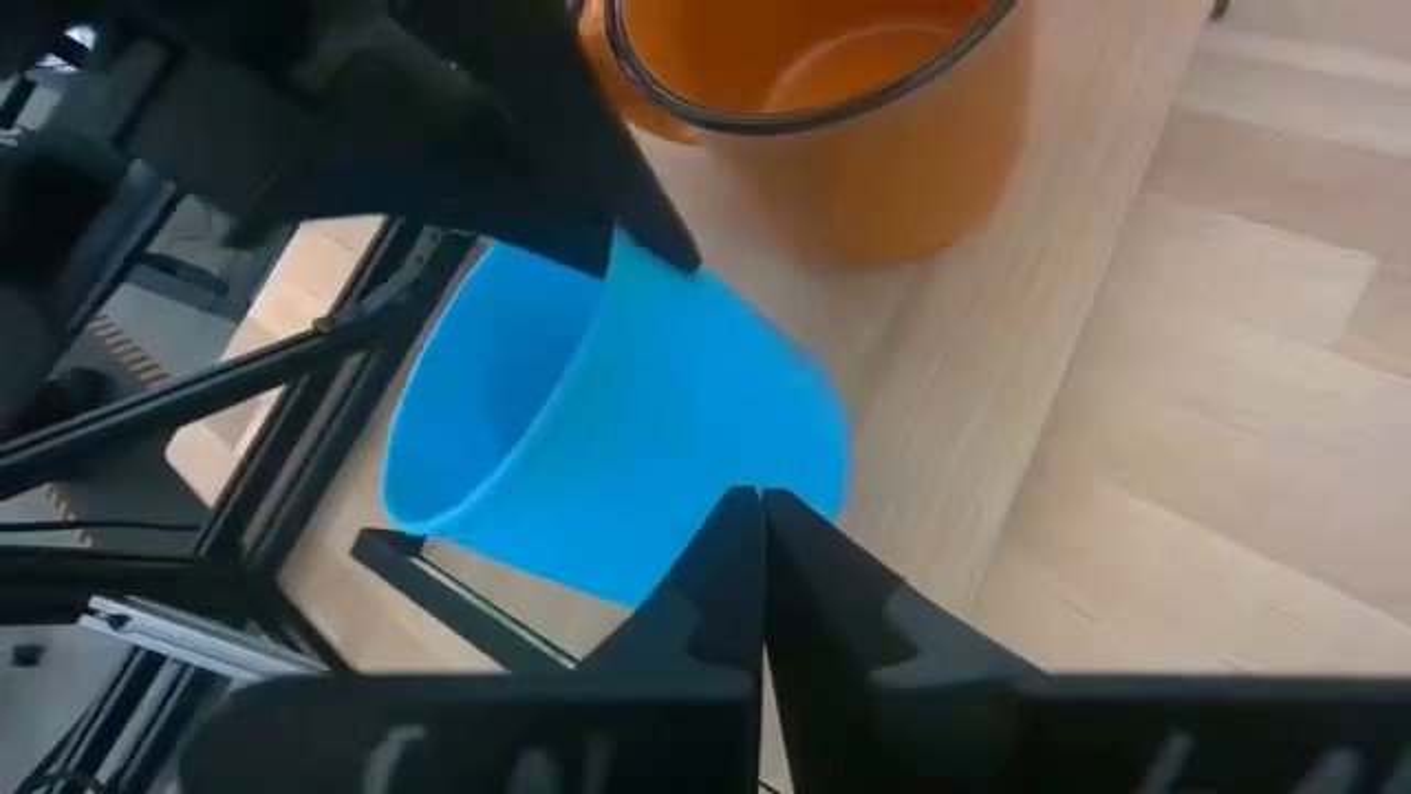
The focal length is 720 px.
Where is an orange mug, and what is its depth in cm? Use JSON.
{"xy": [918, 106], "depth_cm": 17.6}
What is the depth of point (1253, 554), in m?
0.301
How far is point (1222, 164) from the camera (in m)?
0.342
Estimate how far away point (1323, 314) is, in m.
0.312
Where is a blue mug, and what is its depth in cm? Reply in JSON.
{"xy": [609, 395], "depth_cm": 14.7}
